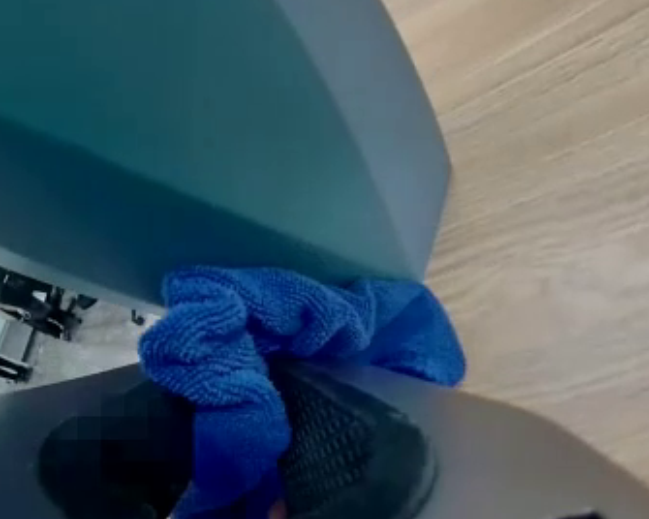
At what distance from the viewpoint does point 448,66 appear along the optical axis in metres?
0.178

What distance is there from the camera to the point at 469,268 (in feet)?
0.476

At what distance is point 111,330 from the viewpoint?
2125 mm

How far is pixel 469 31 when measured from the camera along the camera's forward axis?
17.6 cm

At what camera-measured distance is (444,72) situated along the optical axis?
179 millimetres

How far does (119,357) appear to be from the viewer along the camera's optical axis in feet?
6.225

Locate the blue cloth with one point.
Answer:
(278,328)

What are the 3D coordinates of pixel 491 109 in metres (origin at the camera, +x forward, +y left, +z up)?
(0.152, -0.099, 0.080)

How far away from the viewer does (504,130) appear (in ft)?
0.477

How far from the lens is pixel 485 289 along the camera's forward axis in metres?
0.140
